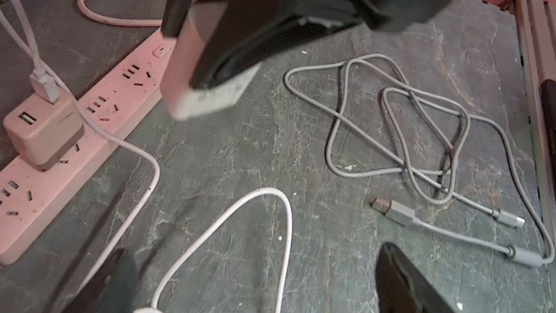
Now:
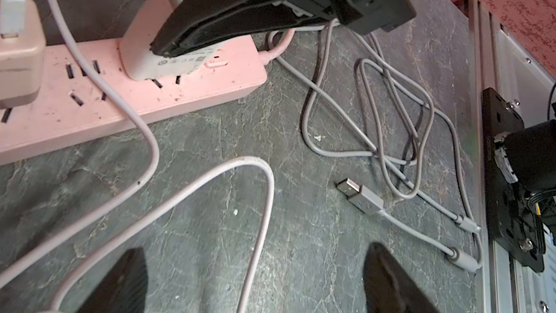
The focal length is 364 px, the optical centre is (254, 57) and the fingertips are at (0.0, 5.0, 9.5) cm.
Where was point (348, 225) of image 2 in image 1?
[388, 237]
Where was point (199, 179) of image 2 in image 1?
[227, 212]
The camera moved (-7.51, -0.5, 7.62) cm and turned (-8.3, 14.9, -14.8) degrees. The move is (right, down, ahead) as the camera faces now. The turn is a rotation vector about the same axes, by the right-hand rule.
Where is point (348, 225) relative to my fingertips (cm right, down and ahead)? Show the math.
In image 1: (388, 237)
Lens distortion: small
Corrected for the turn = (388, 237) rotated by (8.3, -14.9, 14.8) degrees = (246, 183)
Disparity in x = 246 - 348 = -102 px
Pixels from centre = 246 - 254 = -8 px
Depth = (focal length * move right - pixels from centre * move ahead) / disparity = (364 * (-7.51) - (-8) * 7.62) / (-102) = (-2733.64 - (-60.96)) / (-102) = -2672.68 / (-102) = 26.2 cm
Right of the camera: about 6.8 cm
Down from the camera: about 11.4 cm
Offset = (right, down, depth) - fingertips = (6.8, 11.4, 26.2) - (0.0, 5.0, 9.5) = (6.8, 6.4, 16.7) cm
Is that point where the fingertips would close? no
